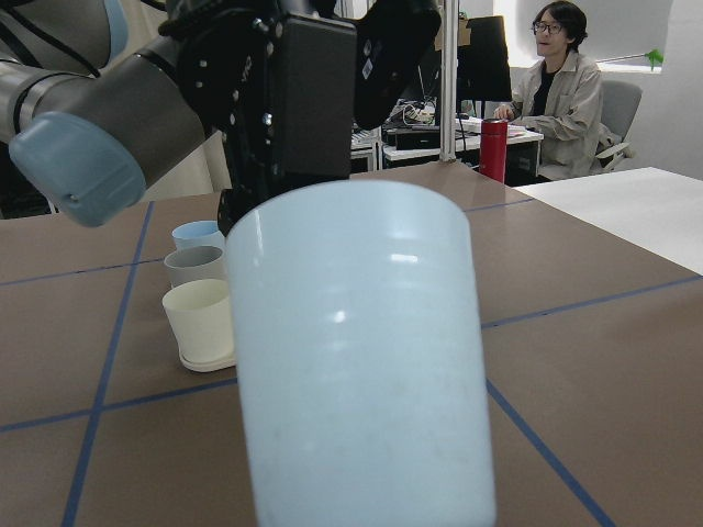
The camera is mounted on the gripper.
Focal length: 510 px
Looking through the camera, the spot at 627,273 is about 73 cm away.
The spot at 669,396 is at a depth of 49 cm.
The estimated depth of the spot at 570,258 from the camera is 79 cm.
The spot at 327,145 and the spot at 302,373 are 10 cm apart.
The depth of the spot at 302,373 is 14 cm.
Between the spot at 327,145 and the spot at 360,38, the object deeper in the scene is the spot at 360,38.
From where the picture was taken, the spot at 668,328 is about 60 cm away.
